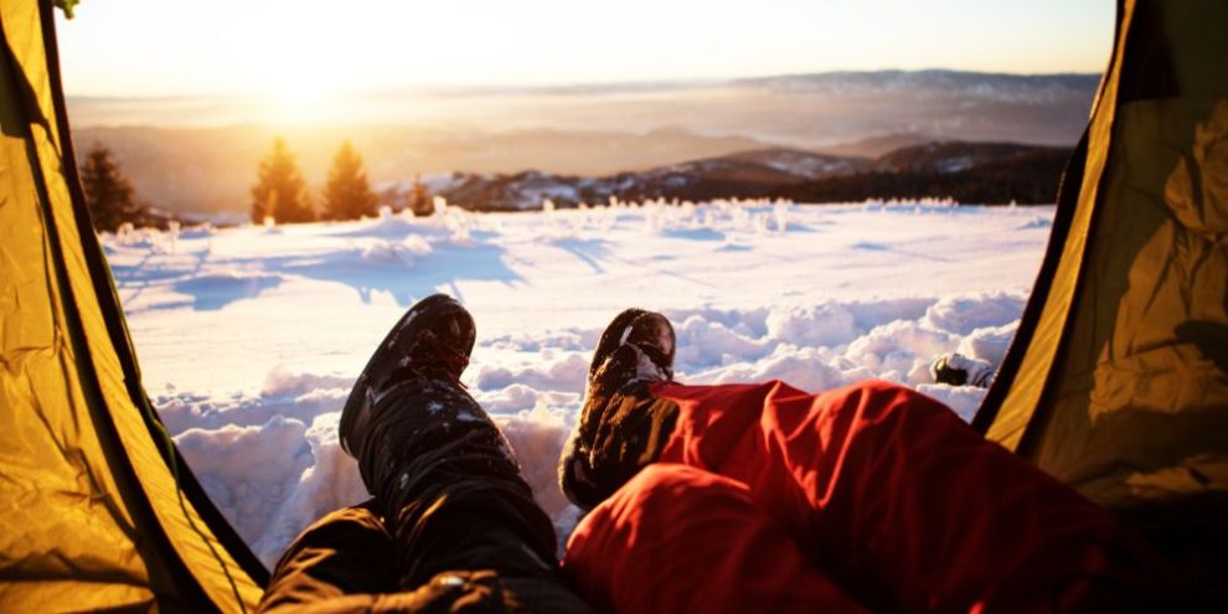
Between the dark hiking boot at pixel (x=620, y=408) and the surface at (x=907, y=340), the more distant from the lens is the surface at (x=907, y=340).
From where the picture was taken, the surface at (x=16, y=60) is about 102.9 cm away.
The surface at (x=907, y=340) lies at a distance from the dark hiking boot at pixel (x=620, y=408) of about 58.5 cm.
